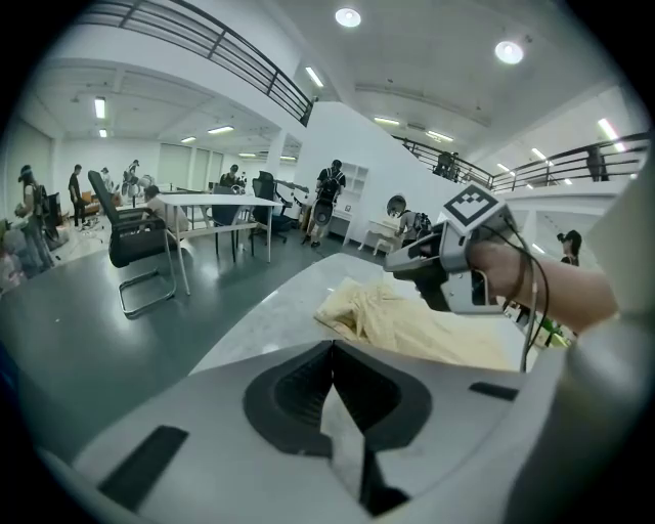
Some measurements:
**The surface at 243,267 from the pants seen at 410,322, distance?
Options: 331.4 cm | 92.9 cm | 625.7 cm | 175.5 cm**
175.5 cm

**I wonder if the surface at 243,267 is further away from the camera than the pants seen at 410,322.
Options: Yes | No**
Yes

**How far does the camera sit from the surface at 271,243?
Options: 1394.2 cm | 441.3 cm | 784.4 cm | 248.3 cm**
248.3 cm

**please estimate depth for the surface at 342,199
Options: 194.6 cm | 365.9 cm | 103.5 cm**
365.9 cm

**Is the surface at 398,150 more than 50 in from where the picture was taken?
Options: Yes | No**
Yes

